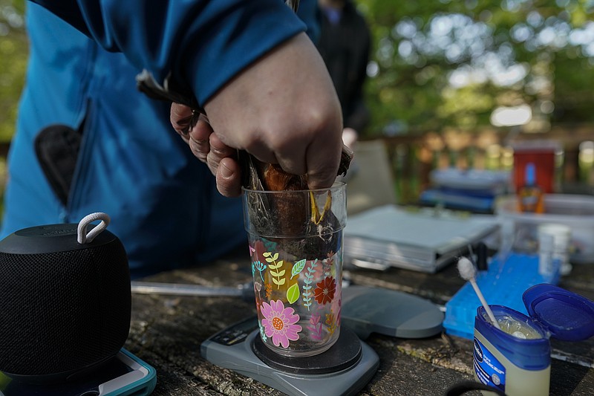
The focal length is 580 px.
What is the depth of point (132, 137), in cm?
76.2
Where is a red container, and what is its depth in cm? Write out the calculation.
Location: (539, 161)
Edge pixels: (532, 140), (544, 192)
Apparent size = sqrt((544 - 532)^2 + (192 - 140)^2) = 53 px
True size ≈ 11.1 cm
Distance = focal length * true size / apparent size = 580 * 11.1 / 53 = 121.5 cm
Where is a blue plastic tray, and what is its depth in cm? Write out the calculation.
Location: (494, 292)
Edge pixels: (443, 325), (537, 264)
Apparent size = sqrt((537 - 443)^2 + (325 - 264)^2) = 112 px
True size ≈ 11.8 cm
Distance = focal length * true size / apparent size = 580 * 11.8 / 112 = 61.1 cm
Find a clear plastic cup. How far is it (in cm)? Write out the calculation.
Location: (296, 266)
Edge pixels: (295, 192), (301, 355)
Apparent size = sqrt((301 - 295)^2 + (355 - 192)^2) = 163 px
True size ≈ 14.1 cm
Distance = focal length * true size / apparent size = 580 * 14.1 / 163 = 50.2 cm
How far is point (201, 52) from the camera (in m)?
0.39
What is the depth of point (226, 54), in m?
0.38
